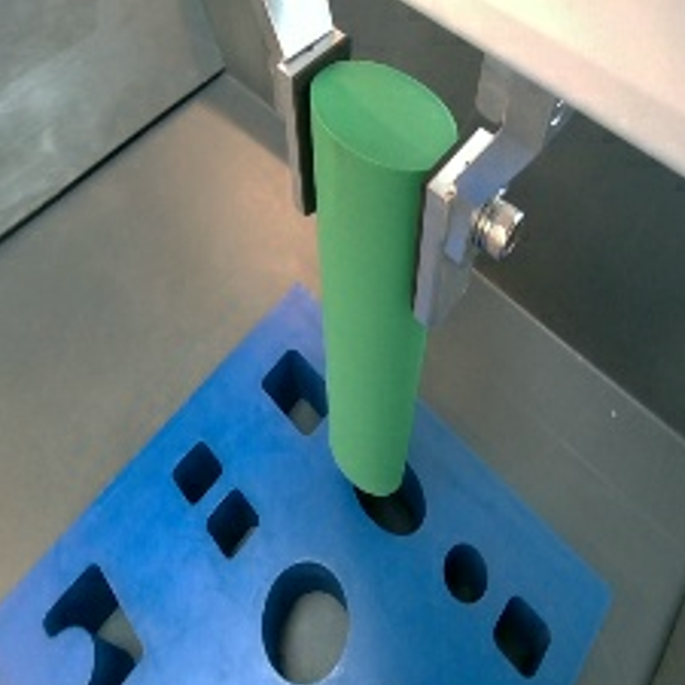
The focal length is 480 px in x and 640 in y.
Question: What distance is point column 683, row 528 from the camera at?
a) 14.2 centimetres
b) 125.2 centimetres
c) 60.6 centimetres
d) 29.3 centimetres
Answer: d) 29.3 centimetres

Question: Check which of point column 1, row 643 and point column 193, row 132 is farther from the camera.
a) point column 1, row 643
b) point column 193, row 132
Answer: b) point column 193, row 132

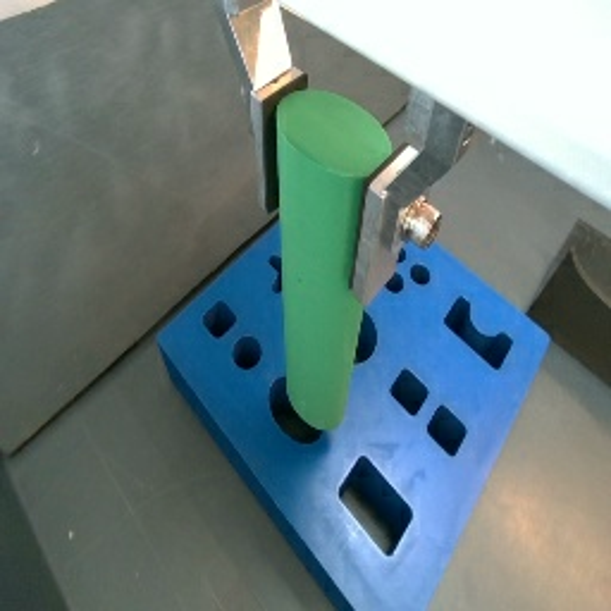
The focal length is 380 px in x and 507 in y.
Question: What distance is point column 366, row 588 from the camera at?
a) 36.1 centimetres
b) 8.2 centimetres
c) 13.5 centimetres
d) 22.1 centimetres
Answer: d) 22.1 centimetres

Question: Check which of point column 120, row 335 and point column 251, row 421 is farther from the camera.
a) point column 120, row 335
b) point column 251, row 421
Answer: a) point column 120, row 335

